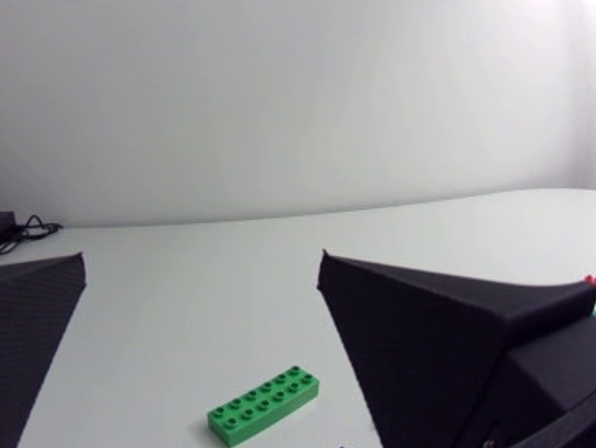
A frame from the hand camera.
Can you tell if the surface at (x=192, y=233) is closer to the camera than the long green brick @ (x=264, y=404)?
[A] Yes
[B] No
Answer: B
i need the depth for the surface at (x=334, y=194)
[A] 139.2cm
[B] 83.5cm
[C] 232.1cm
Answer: B
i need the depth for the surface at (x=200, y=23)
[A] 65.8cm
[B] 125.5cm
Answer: A
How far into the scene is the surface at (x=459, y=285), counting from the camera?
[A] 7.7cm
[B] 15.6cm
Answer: A
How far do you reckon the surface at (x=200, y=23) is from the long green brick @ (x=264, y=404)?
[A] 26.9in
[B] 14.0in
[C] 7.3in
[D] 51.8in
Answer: A
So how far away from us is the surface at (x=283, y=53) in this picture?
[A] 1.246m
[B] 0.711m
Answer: B
